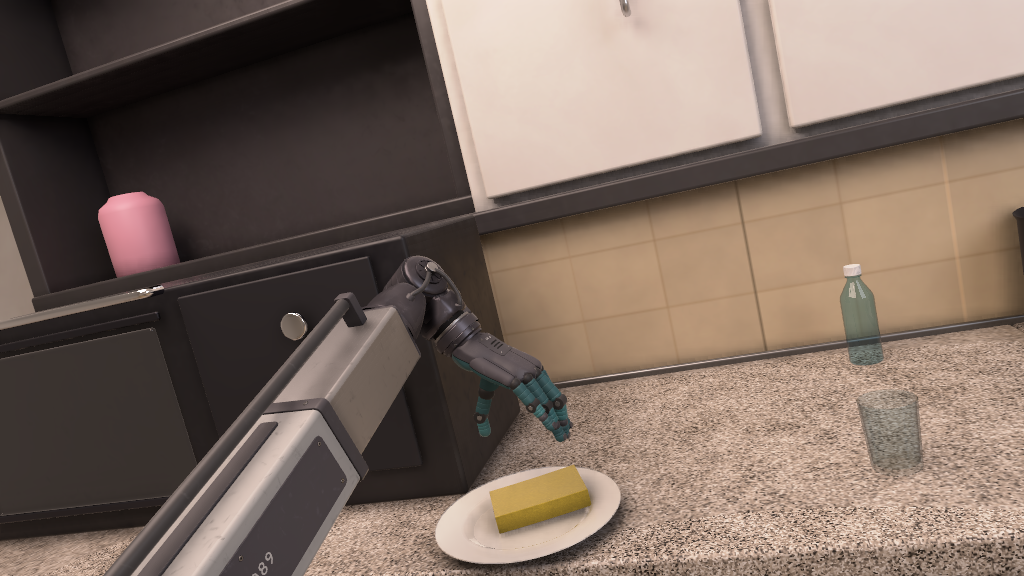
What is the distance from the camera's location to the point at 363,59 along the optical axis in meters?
1.81

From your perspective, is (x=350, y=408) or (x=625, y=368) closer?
(x=350, y=408)

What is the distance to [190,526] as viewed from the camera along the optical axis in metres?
0.53

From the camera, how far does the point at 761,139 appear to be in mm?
1307

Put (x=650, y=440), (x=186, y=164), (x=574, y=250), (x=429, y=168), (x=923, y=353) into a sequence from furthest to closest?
(x=186, y=164) > (x=429, y=168) > (x=574, y=250) > (x=923, y=353) > (x=650, y=440)

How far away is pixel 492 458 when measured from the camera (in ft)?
3.93

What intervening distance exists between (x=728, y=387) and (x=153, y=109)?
1.77m

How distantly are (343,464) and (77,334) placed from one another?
0.81 meters

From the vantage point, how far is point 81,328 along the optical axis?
1.18m

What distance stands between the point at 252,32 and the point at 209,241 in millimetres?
690

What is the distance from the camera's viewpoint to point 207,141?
197.3cm

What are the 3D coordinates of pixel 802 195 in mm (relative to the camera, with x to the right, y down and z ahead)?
(564, -180, 1322)

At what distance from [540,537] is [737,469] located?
0.967ft

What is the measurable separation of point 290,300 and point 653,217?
73.8 cm

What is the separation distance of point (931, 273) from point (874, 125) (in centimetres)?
31.0

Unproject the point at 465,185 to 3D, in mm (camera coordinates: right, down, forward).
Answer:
(-102, -225, 1493)

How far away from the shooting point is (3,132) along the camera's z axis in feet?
5.91

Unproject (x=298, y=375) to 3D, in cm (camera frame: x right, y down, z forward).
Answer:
(-22.2, 9.1, 70.8)

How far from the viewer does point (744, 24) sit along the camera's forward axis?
4.189 feet

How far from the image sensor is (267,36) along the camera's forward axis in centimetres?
167.7

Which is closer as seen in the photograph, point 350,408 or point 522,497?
point 350,408

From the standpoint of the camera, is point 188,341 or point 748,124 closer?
point 188,341

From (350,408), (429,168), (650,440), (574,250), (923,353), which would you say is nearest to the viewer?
(350,408)
